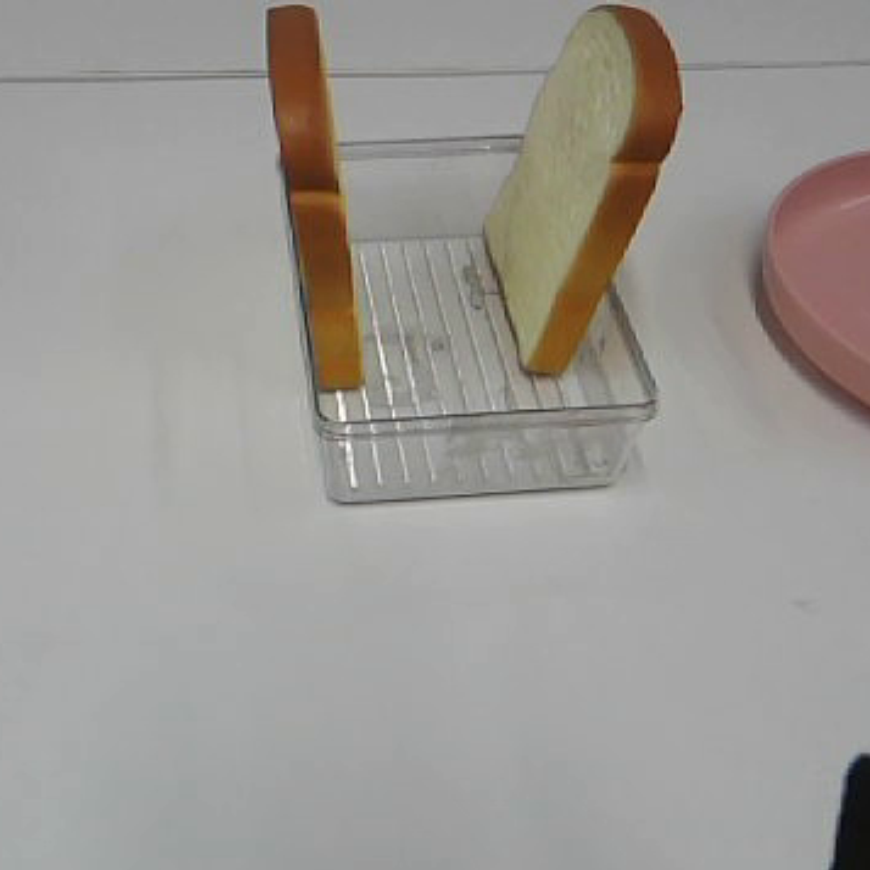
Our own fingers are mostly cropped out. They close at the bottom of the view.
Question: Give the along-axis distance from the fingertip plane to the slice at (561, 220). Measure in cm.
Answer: 39.5

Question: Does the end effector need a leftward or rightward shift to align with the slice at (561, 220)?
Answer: right

